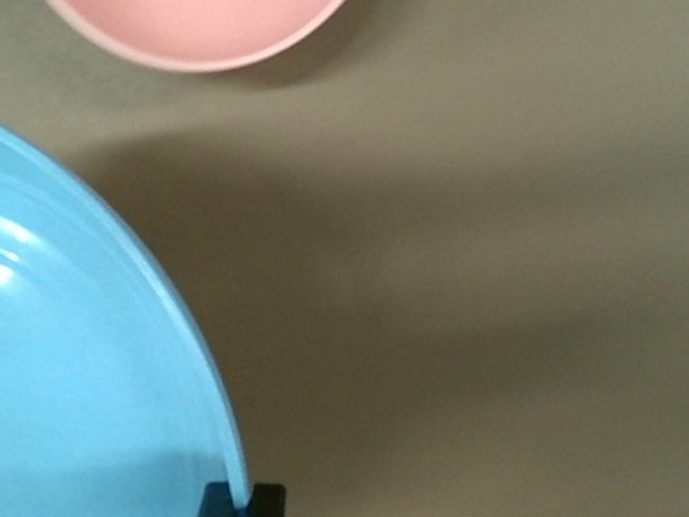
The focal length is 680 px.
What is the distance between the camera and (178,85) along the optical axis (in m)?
0.294

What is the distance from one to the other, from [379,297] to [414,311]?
1.8 centimetres

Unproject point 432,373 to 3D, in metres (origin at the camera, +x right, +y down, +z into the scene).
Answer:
(0.041, 0.054, 0.325)

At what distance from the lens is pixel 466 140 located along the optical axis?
304 mm

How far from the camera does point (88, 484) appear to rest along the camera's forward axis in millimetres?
156

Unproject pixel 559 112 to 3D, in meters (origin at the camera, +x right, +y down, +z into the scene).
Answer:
(0.092, -0.063, 0.302)

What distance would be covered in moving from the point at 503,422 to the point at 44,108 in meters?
0.256

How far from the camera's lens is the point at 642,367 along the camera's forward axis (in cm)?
32.7

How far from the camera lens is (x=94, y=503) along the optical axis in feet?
0.514

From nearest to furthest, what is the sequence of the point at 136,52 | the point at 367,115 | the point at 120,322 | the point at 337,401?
the point at 120,322, the point at 136,52, the point at 367,115, the point at 337,401

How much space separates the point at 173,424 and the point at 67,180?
58 millimetres

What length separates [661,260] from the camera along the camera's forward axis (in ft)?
1.037

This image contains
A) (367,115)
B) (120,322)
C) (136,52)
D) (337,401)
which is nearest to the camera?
(120,322)

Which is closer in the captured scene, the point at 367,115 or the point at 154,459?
the point at 154,459

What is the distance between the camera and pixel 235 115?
0.298 m

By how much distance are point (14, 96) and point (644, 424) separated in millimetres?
327

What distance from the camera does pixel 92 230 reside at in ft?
0.446

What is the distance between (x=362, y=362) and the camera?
12.70 inches

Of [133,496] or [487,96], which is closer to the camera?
[133,496]

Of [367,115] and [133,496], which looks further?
[367,115]

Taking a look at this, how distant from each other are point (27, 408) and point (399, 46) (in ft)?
0.697

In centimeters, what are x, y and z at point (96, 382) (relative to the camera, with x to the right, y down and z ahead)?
(-5.6, 2.8, 15.0)

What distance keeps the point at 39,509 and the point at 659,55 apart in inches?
11.40
